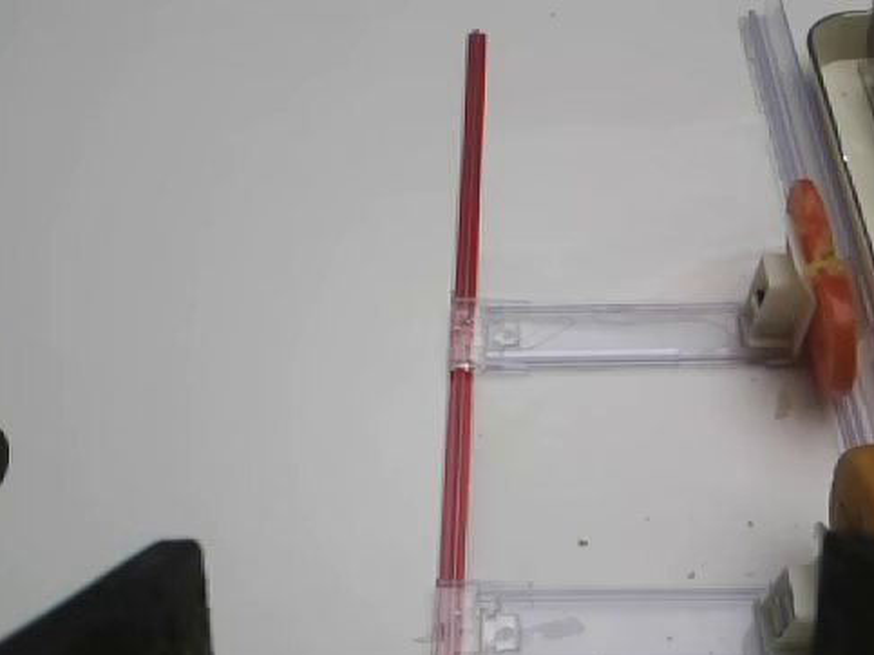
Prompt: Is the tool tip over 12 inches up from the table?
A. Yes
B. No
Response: B

